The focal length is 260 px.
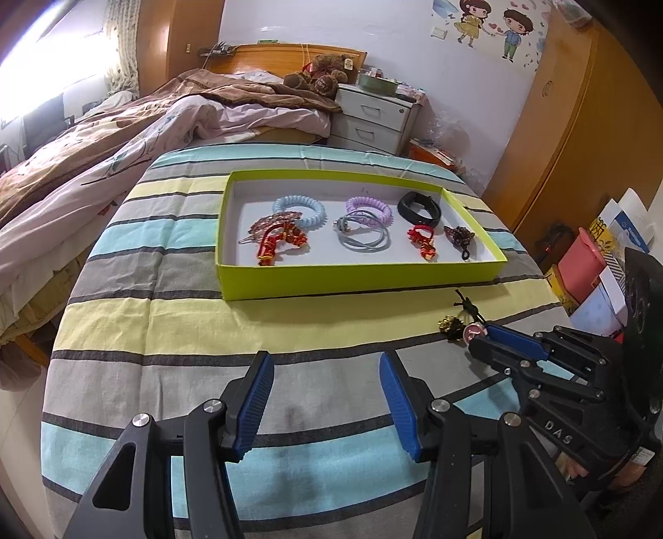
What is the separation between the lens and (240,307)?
0.172 meters

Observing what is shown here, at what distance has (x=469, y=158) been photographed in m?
1.332

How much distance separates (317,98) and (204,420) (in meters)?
1.445

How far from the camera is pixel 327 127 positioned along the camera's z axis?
1095 millimetres

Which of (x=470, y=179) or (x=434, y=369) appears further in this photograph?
(x=470, y=179)

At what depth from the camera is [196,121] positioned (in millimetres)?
562

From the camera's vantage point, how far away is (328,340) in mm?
170

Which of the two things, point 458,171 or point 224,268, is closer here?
point 224,268

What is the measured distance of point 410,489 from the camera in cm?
11.1

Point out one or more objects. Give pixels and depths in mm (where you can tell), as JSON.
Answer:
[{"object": "lime-green tray", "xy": [361, 282], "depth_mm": 191}, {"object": "purple coil hair tie", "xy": [369, 210]}, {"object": "striped cloth", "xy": [124, 315], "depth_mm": 141}]

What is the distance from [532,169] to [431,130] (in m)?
0.749

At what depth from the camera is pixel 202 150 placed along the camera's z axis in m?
0.329

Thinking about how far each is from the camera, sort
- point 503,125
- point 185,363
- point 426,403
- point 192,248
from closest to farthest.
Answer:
point 426,403
point 185,363
point 192,248
point 503,125

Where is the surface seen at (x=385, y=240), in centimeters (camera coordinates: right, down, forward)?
(5.7, -5.0, 25.0)

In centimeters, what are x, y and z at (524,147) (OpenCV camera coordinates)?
(98.2, -71.5, 84.0)

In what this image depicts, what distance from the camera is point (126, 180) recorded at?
415 millimetres

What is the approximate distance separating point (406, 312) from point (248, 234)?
0.154 metres

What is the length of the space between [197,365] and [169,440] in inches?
3.26
